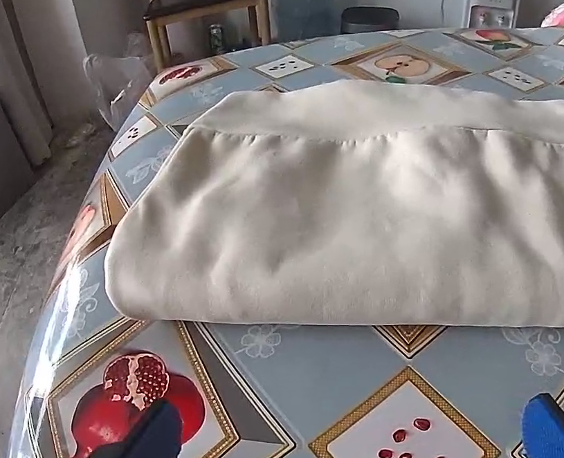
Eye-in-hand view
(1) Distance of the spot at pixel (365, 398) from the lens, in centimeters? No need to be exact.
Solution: 21 cm.
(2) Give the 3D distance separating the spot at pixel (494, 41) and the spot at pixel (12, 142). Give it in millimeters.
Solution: 1560 mm.
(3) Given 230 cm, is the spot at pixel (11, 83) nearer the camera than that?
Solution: Yes.
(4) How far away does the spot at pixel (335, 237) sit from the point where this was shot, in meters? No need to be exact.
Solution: 0.28 m.
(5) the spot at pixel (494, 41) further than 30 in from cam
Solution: No.
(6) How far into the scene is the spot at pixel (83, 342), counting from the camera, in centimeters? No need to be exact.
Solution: 27 cm.
